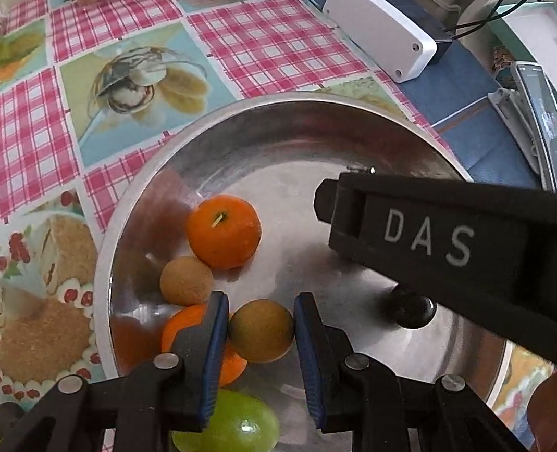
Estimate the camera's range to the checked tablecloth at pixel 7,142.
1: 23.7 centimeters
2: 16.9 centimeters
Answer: 2
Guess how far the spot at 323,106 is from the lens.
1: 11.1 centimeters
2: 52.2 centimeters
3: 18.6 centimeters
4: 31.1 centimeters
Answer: 3
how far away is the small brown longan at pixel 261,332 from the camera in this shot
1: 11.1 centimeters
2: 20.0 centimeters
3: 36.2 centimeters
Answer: 1
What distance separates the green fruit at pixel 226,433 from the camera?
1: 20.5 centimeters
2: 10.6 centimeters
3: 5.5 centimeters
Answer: 2
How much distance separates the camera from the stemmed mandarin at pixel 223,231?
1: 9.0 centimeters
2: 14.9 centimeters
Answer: 2
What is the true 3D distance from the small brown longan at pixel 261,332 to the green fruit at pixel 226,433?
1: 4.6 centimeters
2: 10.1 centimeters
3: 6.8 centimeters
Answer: 1
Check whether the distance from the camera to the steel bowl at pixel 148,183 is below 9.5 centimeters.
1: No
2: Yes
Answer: 1
